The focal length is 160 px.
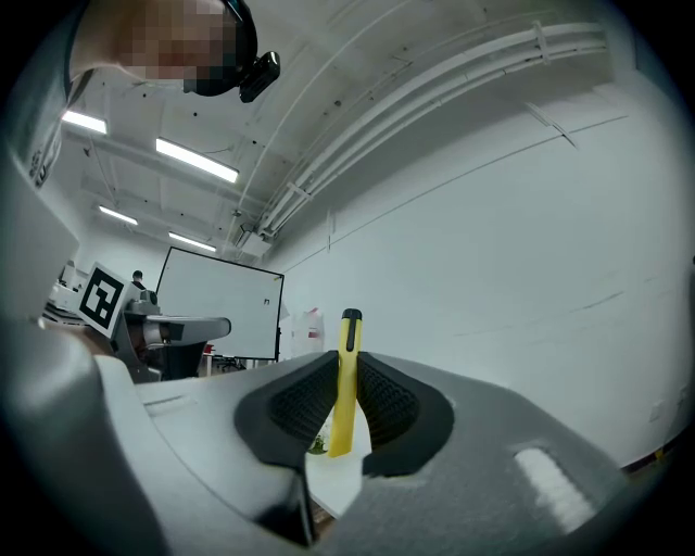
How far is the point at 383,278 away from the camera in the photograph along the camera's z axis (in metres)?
1.255

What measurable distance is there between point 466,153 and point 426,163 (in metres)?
0.357

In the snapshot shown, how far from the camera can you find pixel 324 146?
1.936m

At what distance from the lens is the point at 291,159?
212.5 centimetres

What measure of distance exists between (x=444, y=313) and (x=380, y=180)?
4.692 feet

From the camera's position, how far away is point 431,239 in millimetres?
1044

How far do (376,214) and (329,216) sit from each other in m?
0.792

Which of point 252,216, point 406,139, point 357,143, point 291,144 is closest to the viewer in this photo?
point 357,143

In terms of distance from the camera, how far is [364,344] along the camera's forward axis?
1217 mm

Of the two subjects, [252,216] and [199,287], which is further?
[252,216]

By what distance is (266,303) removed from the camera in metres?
1.500

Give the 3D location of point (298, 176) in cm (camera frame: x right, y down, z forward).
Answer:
(-71.9, -140.7, 209.4)

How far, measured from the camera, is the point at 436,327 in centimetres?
88.9

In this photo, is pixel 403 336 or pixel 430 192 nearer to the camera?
pixel 403 336

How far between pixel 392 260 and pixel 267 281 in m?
1.214

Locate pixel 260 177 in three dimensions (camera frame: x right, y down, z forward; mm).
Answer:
(-1481, -1631, 2328)

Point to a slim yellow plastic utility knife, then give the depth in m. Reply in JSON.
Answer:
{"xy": [345, 383], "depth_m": 0.100}

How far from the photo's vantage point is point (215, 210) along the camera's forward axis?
2716 mm
